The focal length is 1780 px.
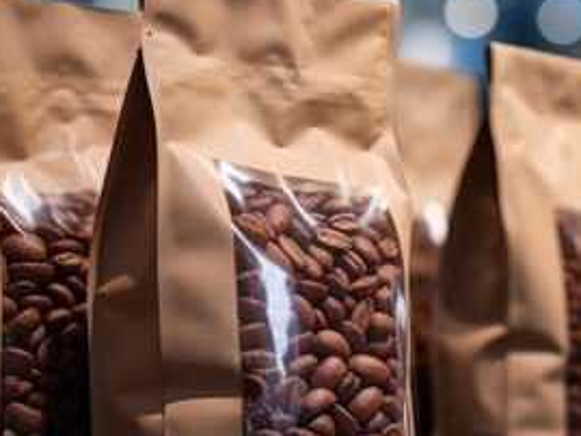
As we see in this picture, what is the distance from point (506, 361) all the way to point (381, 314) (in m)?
0.21

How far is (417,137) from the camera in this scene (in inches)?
48.3

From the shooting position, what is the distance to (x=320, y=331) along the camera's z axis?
84 cm

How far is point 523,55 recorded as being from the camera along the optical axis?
1.12 meters

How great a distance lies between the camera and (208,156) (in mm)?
823

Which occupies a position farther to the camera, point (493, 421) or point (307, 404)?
point (493, 421)

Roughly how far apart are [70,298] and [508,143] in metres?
0.34

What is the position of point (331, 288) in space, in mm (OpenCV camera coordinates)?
(20, 34, 852)

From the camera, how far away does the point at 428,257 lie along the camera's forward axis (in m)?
1.16

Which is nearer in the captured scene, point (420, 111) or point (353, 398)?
point (353, 398)

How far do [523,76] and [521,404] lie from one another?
211mm

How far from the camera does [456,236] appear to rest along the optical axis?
3.52 feet

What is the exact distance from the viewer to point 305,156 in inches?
34.8

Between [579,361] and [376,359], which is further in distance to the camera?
[579,361]

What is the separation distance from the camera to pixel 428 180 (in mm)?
1235

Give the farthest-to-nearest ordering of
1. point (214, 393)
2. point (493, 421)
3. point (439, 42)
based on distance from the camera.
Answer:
1. point (439, 42)
2. point (493, 421)
3. point (214, 393)

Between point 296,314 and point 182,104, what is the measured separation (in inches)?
4.3

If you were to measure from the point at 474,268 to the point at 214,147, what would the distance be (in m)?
0.29

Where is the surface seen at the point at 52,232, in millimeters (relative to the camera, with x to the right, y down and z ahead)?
(-114, 7, 868)

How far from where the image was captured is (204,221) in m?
0.81

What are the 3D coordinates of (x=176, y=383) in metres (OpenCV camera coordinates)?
(-0.05, 0.07, 0.80)

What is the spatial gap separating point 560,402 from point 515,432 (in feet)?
0.15

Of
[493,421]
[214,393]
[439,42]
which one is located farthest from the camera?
[439,42]
